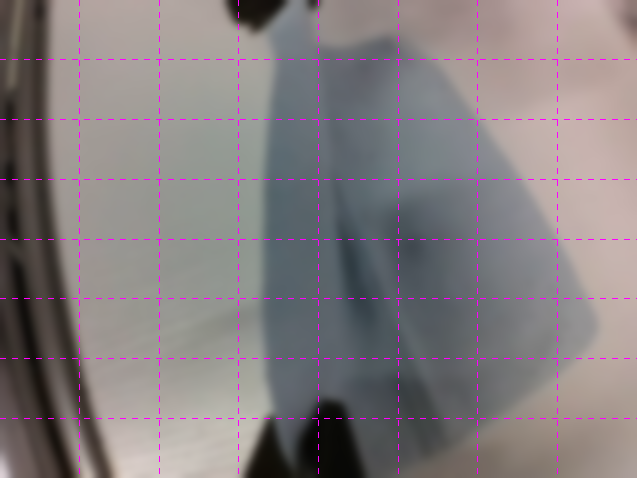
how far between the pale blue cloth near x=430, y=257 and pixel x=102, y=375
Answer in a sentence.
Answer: I get 4.3 inches.
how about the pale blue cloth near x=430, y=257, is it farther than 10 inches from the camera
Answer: No
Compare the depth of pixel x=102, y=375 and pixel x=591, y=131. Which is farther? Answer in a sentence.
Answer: My answer is pixel x=591, y=131.
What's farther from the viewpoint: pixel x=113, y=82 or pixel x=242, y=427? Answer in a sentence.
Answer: It's pixel x=113, y=82.
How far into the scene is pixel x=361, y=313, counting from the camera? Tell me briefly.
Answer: Somewhere near 4.7 inches.
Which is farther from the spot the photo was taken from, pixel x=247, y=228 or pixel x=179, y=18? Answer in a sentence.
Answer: Pixel x=179, y=18 is farther.
